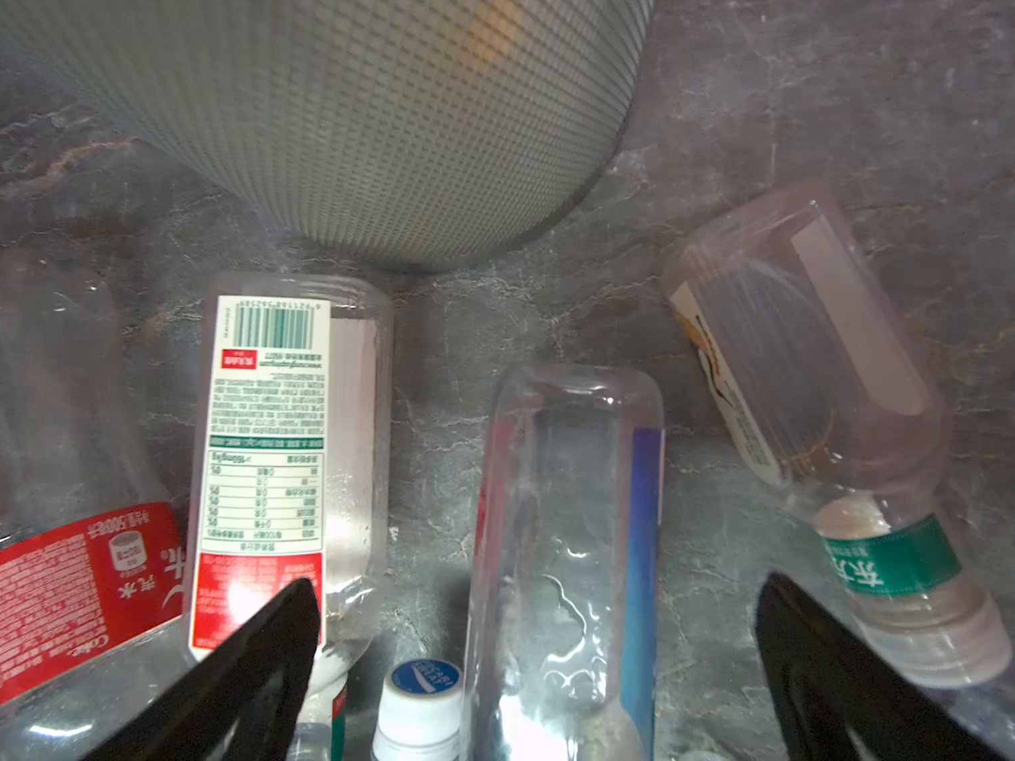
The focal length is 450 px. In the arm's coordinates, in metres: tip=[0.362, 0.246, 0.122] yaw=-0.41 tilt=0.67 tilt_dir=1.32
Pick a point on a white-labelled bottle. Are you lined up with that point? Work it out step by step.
White-labelled bottle: at (827, 399)
Where the gripper would land, going straight down: (557, 517)
Error right in the picture ≈ 0.096 m
Error up in the picture ≈ 0.044 m
Picture right, in the arm's axes = (cos(yaw), sin(yaw)) = (cos(-0.41), sin(-0.41)) = (0.917, -0.399)
Picture up, in the arm's axes = (-sin(yaw), cos(yaw)) = (0.399, 0.917)
Move = error right * picture right + error up * picture up = 0.096 * (0.917, -0.399) + 0.044 * (0.399, 0.917) = (0.106, 0.002) m
Goal = tip + move = (0.362, 0.246) + (0.106, 0.002) = (0.468, 0.248) m
Distance to move = sqrt(0.106^2 + 0.002^2) = 0.106 m
Lined up (within 0.02 m)? 0.106 >= 0.02, so no
